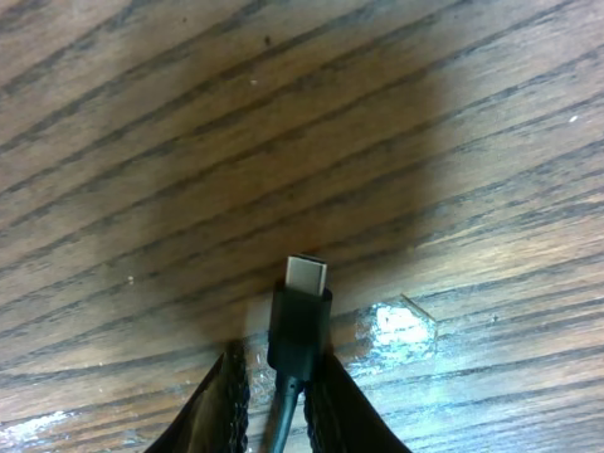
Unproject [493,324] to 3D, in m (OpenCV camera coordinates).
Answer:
(0.042, 0.022, 0.091)

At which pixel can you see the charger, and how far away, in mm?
(301,302), 83 mm

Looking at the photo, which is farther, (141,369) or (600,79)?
(141,369)

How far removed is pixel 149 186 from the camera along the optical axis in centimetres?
8.1

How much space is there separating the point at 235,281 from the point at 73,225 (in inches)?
1.43

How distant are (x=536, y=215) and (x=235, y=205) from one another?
60 millimetres

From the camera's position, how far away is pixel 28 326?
0.10 metres

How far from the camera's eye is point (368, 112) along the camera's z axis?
7.5cm

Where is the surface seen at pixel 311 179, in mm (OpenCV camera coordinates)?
(2, -9, 80)

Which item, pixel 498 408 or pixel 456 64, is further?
pixel 498 408

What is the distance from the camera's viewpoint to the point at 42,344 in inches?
3.79

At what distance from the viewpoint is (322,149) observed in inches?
3.07

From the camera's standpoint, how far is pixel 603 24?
6.9 cm

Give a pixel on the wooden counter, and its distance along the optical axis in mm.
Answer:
[42, 151], 79 mm

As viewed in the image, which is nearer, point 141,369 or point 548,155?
point 548,155

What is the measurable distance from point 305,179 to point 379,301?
0.03 meters

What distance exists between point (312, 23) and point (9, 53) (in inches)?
2.19

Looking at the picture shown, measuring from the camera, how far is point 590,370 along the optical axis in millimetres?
95

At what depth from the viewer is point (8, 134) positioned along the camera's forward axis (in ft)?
0.26
